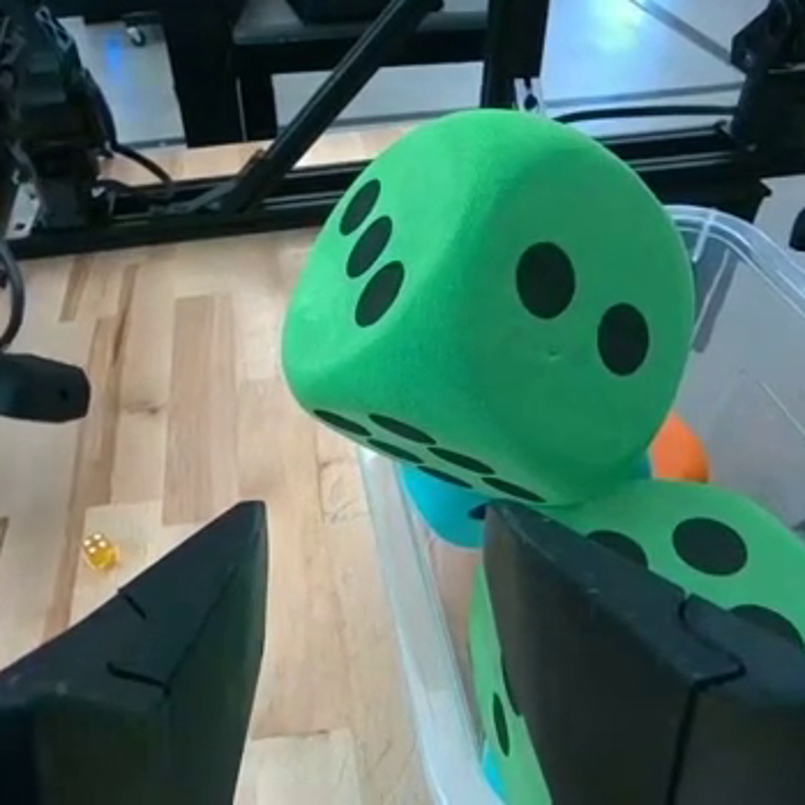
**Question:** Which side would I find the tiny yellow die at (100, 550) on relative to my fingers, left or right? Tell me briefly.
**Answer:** Hmm, left.

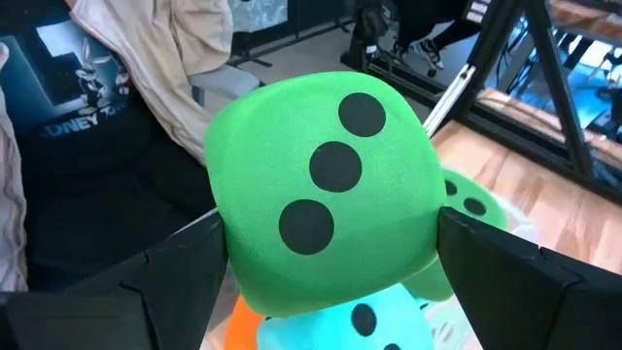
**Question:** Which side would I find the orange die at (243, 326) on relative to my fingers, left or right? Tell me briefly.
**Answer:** Hmm, left.

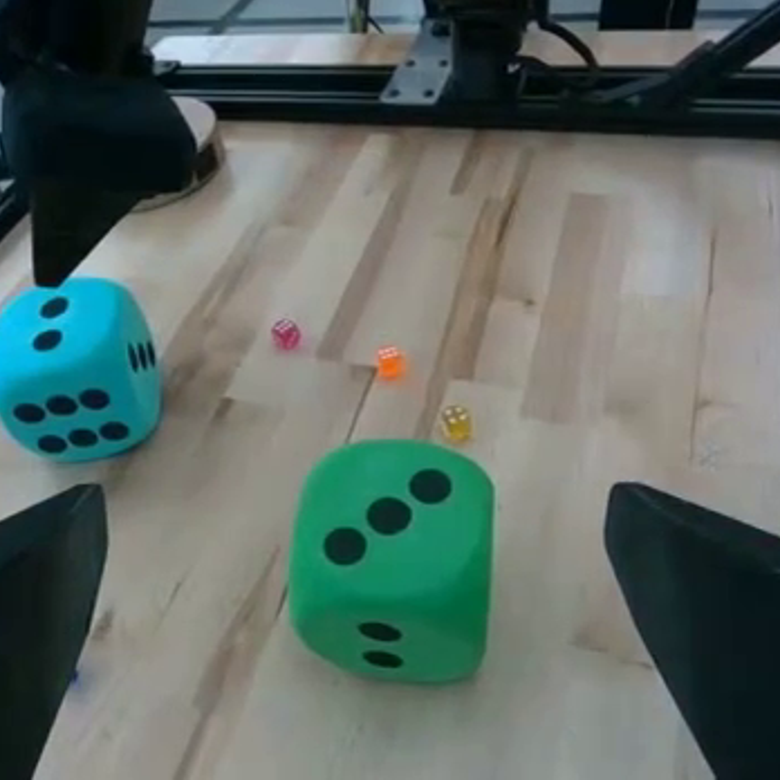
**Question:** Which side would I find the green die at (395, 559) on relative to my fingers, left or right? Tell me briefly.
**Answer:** Hmm, right.

